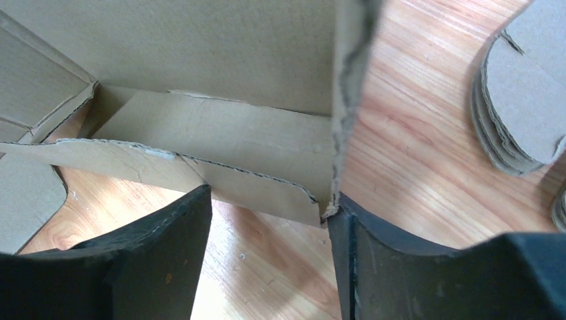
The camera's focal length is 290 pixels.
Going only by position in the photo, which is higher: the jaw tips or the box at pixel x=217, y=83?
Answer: the box at pixel x=217, y=83
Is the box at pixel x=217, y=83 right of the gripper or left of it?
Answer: left
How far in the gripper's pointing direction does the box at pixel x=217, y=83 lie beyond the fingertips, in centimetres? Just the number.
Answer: 4.9
